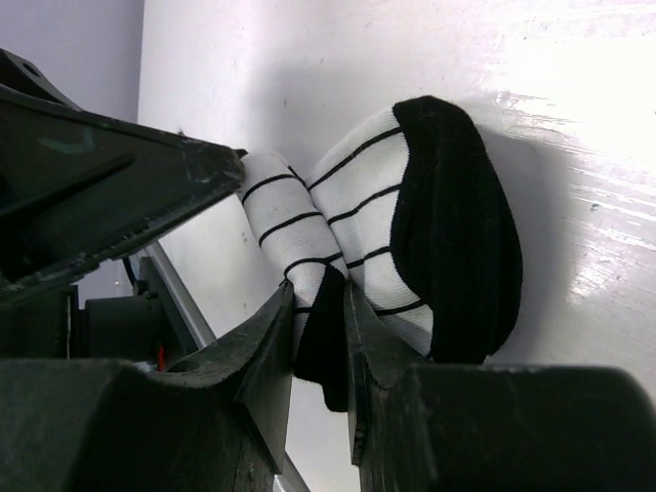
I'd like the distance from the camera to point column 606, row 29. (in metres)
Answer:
0.084 m.
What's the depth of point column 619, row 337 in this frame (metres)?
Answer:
It's 0.083 m away.
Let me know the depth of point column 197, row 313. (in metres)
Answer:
About 0.324 m from the camera.
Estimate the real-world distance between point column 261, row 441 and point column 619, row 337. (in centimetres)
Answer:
The distance is about 7.4 cm.
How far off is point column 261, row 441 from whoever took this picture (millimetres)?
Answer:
Estimated at 57 mm.
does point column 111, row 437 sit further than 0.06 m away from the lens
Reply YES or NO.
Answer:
NO.
